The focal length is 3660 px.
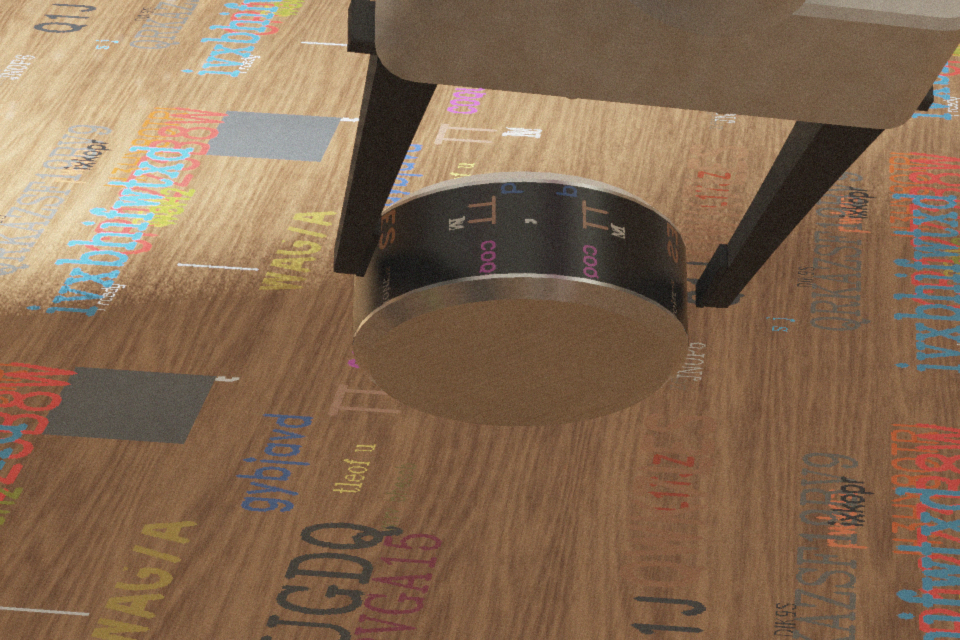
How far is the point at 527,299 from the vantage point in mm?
889

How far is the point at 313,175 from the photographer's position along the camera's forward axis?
1.53 metres

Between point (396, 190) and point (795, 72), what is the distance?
728 millimetres

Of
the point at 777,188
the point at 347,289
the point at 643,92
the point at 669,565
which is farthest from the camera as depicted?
the point at 347,289

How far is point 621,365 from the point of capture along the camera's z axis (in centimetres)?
92.3

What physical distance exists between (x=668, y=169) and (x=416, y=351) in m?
0.65

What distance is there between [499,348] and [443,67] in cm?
14.0

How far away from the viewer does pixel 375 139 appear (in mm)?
842

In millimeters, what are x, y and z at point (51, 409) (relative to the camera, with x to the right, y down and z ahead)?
(-149, 31, 1269)

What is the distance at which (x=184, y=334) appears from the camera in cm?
134.3

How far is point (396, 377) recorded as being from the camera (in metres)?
0.93

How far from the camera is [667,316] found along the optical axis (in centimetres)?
90.5

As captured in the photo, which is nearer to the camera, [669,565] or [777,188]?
[777,188]

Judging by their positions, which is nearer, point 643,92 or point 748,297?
point 643,92

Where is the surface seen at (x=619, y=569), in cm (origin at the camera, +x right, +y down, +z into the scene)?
(4.4, 7.9, 115.6)

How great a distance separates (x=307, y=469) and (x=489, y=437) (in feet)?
0.23

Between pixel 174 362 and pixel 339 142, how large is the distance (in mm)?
276

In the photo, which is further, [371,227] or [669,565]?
[669,565]

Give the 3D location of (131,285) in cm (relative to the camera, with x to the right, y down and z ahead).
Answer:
(-13.3, -1.3, 139.2)

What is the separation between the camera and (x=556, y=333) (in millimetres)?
906

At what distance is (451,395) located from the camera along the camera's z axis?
940 millimetres

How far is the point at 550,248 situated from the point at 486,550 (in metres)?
0.29

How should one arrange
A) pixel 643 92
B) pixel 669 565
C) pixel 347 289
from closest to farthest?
pixel 643 92 < pixel 669 565 < pixel 347 289
